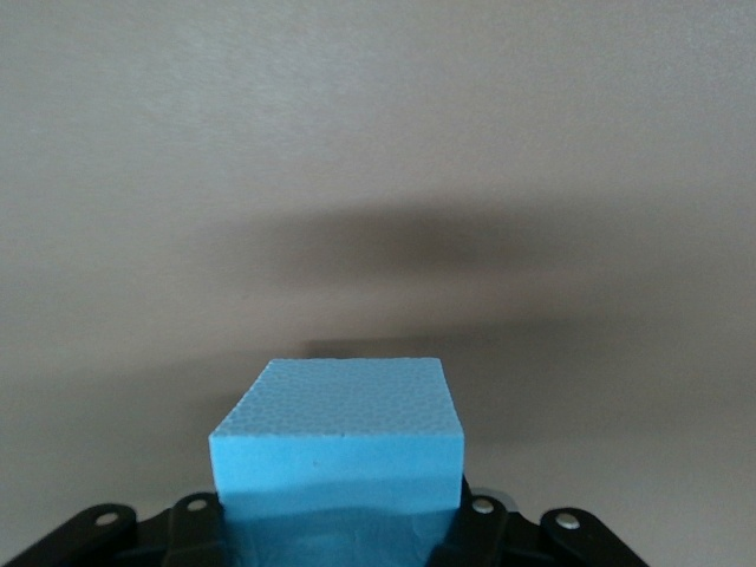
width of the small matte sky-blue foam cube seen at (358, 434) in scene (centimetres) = 5.8
